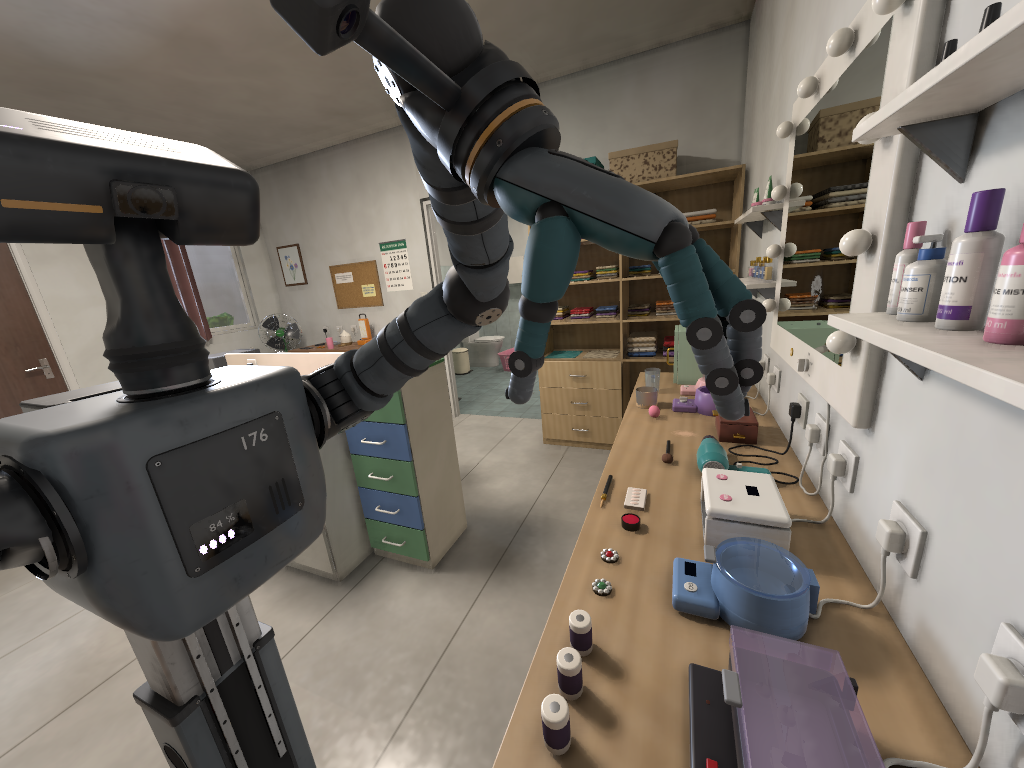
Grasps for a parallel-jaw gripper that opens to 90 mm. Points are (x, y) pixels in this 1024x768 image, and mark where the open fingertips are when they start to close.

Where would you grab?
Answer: [[534, 724], [576, 723]]

